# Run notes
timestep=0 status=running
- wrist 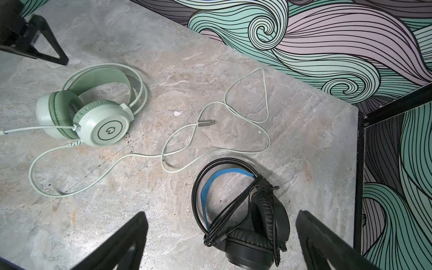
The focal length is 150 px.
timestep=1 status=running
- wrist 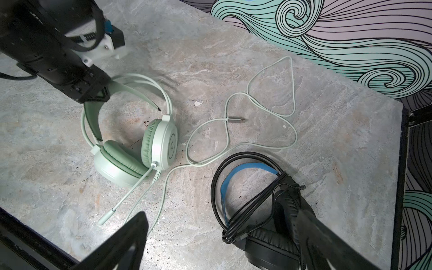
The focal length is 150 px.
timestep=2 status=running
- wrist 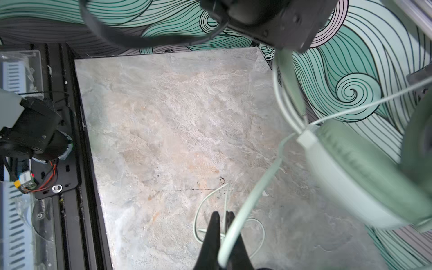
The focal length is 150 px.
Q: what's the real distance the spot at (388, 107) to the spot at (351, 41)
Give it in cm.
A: About 21.1 cm
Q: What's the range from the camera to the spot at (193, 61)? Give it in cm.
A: About 58.8 cm
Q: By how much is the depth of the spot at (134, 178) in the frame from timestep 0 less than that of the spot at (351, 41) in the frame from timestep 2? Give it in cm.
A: 10.1 cm
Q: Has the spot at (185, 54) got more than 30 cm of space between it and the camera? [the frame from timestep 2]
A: Yes
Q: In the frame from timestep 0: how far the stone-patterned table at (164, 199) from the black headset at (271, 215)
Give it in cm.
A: About 24.2 cm
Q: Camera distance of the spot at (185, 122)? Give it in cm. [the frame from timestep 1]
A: About 40.3 cm
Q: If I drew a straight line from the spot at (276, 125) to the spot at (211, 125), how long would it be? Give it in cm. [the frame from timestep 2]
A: About 25.8 cm
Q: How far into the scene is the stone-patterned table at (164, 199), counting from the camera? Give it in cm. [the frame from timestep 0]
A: About 36.0 cm
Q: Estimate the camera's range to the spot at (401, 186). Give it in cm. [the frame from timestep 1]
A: About 39.7 cm
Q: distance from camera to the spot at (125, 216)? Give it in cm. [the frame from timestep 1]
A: About 32.7 cm
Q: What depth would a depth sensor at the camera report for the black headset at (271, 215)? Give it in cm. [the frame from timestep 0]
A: About 28.9 cm
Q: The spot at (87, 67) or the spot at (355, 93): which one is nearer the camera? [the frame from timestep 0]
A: The spot at (87, 67)
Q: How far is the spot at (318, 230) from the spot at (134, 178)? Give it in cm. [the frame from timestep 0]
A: About 39.4 cm
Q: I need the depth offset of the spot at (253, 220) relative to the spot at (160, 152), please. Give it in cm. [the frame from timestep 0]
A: About -5.2 cm
